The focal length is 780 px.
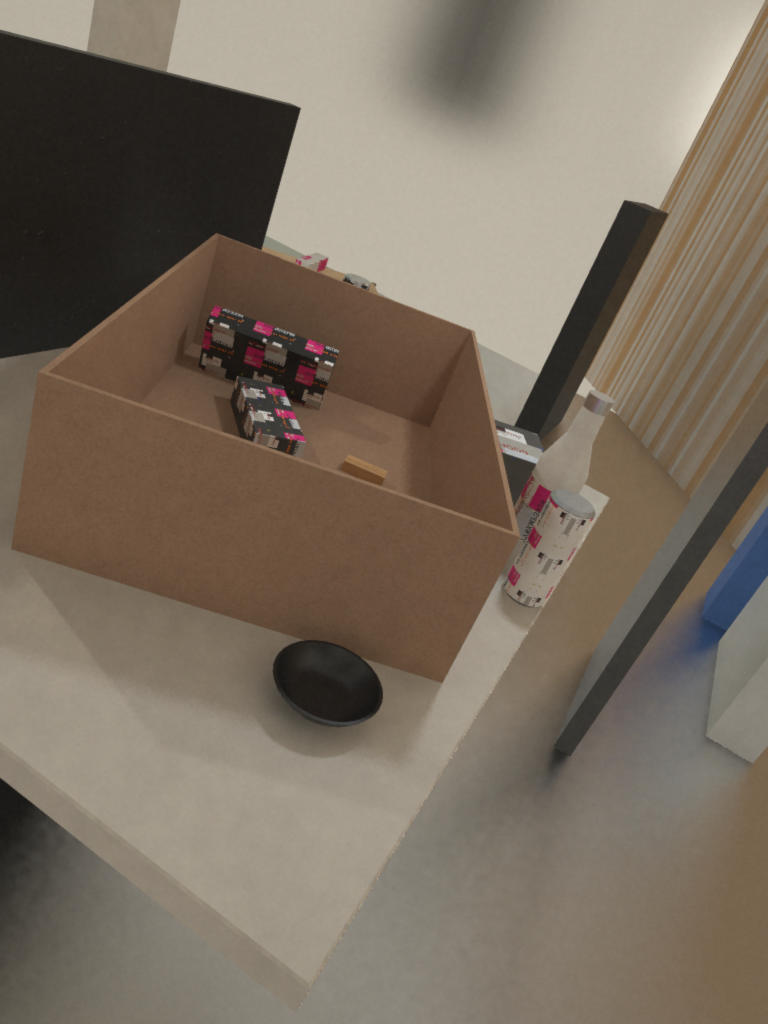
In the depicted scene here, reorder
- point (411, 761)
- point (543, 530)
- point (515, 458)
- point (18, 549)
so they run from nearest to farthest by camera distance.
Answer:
1. point (411, 761)
2. point (18, 549)
3. point (543, 530)
4. point (515, 458)

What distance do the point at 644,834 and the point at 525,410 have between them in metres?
2.442

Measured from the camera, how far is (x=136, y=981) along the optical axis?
129.9cm

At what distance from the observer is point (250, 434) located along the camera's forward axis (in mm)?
945

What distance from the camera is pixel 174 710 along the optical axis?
0.589 m

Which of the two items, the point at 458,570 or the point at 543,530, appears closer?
the point at 458,570

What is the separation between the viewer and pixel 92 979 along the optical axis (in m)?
1.278

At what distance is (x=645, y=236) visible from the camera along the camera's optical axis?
373.7 cm

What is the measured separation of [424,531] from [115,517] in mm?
258

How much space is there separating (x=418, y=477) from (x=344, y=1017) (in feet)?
3.226

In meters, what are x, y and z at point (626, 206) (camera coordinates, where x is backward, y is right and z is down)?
(-3.542, 1.098, -1.383)

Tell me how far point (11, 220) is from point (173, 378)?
0.264m

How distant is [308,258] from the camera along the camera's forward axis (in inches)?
93.47

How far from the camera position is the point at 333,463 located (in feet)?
3.344

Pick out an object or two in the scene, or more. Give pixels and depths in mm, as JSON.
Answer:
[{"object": "block", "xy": [364, 470], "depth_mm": 1003}, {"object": "box", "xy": [266, 416], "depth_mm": 971}]

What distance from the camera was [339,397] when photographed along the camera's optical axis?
3.990 ft

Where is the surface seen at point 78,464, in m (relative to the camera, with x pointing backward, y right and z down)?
(-0.631, -0.246, -0.038)

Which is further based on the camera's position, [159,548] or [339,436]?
[339,436]
